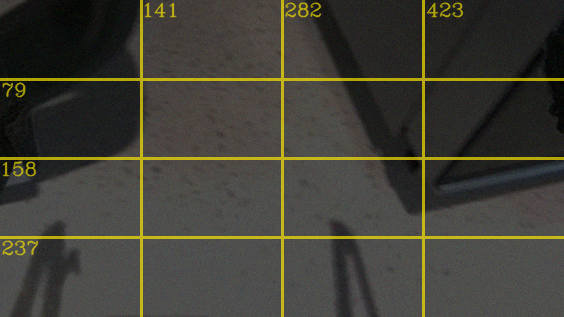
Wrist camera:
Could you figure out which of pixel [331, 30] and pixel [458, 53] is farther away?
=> pixel [331, 30]
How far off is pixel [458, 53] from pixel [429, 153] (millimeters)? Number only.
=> 41
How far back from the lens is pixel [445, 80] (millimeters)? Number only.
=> 243
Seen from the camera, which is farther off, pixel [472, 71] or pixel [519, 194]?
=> pixel [519, 194]
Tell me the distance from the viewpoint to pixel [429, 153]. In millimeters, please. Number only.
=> 258
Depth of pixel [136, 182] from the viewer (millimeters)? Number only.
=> 265
